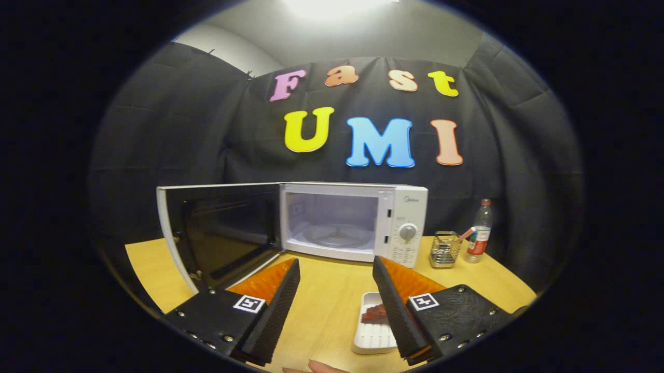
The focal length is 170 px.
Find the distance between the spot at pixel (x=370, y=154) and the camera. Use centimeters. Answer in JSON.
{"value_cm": 78.7}

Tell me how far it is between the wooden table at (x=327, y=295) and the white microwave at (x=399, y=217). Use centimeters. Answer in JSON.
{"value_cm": 23.7}

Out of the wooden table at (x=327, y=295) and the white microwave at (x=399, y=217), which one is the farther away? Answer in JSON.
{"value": "white microwave"}

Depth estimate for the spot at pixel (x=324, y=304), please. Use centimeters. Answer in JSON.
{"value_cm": 24.7}

